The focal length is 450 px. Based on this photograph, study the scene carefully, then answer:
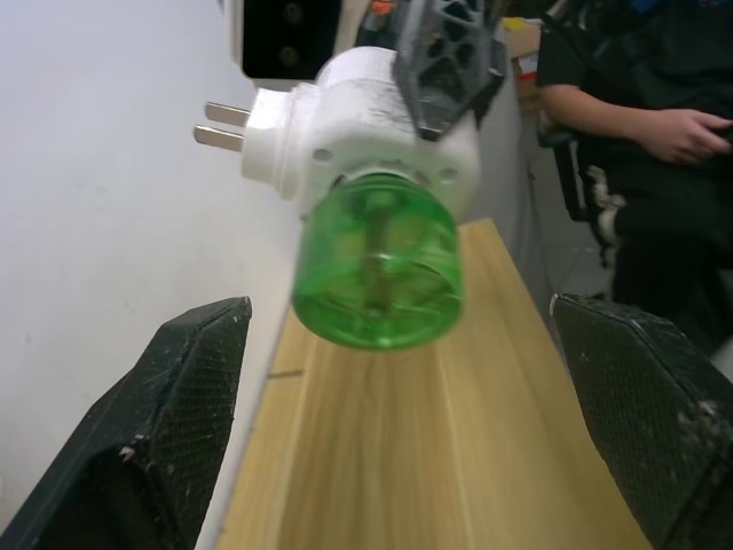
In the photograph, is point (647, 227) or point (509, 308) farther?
point (647, 227)

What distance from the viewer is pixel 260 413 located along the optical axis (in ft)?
1.48

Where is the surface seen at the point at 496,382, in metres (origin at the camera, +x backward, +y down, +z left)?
(-0.392, 0.093, -0.114)

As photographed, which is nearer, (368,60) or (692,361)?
(692,361)

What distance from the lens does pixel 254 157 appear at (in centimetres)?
12.7

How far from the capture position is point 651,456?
0.225 feet

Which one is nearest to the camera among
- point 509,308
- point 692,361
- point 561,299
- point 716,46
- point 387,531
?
point 692,361

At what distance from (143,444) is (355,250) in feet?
0.20

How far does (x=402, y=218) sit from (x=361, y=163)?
0.02 m

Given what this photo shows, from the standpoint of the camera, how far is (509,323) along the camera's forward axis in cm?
45.2

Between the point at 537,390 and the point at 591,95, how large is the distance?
806 millimetres

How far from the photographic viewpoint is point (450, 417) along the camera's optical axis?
1.225ft

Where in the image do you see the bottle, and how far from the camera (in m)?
(378, 274), 0.105 m

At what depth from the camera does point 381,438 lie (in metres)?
0.38

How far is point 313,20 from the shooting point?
0.545 ft

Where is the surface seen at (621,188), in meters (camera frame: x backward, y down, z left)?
(-0.908, -0.179, -0.522)

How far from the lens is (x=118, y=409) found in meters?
0.06

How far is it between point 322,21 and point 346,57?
0.05 m
